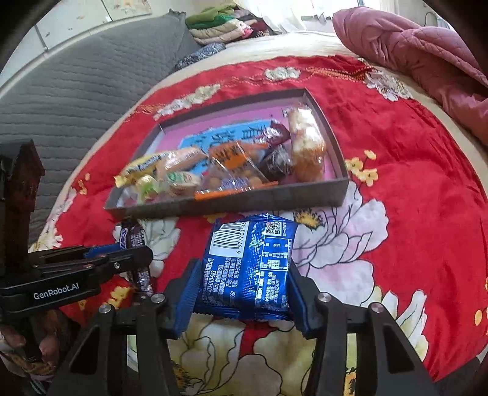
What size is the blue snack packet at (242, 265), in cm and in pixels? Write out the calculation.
Physical size ≈ 5.1 cm
Edge pixels: (202, 263), (288, 268)
Apparent size = √((288 - 202)² + (268 - 263)²) = 86 px
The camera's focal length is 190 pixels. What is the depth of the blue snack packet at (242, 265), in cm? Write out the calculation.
Distance = focal length · physical size / apparent size = 190 · 5.1 / 86 = 11.3 cm
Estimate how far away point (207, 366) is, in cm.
10.6
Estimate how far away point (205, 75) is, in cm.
51.4
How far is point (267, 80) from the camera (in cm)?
35.8
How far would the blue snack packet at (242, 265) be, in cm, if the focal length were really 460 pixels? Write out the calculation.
Distance = focal length · physical size / apparent size = 460 · 5.1 / 86 = 27.3 cm
